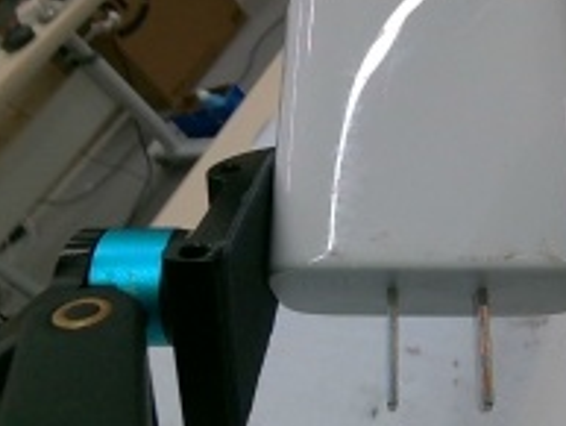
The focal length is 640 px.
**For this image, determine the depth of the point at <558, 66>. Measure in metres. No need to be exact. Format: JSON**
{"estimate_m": 0.1}

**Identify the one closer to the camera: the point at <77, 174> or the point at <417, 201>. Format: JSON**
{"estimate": "point at <417, 201>"}

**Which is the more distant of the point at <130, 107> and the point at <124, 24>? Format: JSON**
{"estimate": "point at <124, 24>"}

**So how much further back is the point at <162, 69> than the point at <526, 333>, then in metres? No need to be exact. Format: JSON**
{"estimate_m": 2.3}

